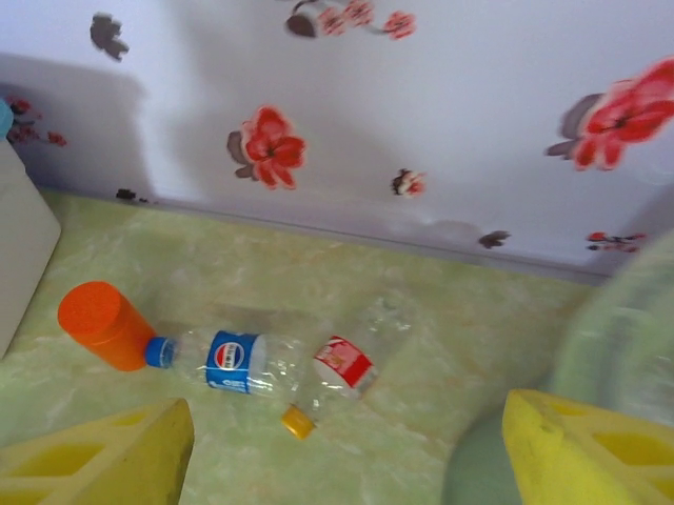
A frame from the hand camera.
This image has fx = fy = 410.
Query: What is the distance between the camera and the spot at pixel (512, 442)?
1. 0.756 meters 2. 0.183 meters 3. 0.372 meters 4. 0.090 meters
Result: 4.
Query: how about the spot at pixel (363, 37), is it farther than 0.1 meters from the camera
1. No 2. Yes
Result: 2.
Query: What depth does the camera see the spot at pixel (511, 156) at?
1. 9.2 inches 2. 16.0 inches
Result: 2.
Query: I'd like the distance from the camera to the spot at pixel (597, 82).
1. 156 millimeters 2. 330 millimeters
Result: 2.
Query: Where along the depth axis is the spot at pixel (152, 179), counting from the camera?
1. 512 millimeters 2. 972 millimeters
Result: 1.
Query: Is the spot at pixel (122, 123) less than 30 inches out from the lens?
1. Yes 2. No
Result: 1.
